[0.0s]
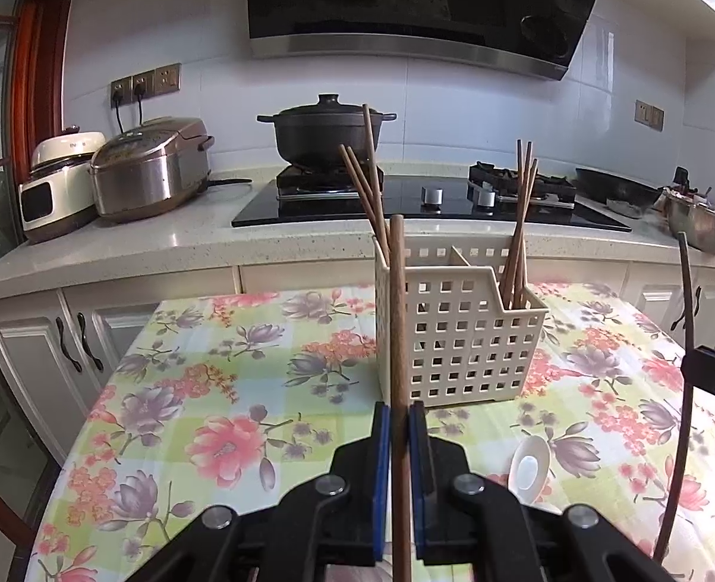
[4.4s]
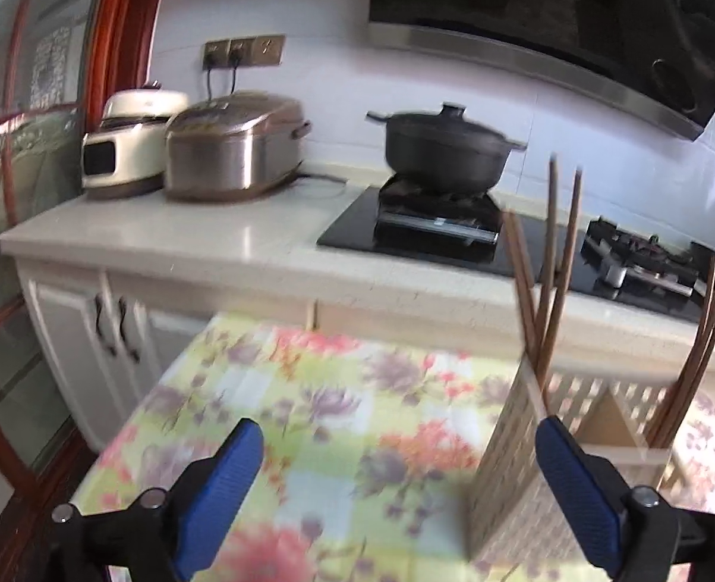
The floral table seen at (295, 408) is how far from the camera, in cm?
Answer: 35.5 cm
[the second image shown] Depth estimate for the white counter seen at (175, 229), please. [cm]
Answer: 53.3 cm
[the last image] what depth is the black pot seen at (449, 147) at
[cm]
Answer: 53.8 cm
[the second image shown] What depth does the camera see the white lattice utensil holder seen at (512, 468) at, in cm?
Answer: 18.5 cm
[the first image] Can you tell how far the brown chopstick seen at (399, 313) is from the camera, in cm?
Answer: 12.4 cm
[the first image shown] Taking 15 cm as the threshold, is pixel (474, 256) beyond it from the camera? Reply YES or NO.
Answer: YES
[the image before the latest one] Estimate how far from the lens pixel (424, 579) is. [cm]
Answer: 18.3 cm
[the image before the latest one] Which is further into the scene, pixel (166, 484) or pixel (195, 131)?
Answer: pixel (195, 131)
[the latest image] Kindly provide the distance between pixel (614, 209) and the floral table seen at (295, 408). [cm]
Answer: 99.0 cm
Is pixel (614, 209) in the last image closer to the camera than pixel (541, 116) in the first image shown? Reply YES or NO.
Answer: YES
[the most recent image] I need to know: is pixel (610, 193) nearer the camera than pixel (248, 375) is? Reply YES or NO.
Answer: NO
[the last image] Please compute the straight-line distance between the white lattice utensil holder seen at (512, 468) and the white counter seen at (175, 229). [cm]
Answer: 55.6 cm
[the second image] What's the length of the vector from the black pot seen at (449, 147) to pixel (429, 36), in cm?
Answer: 38.2 cm
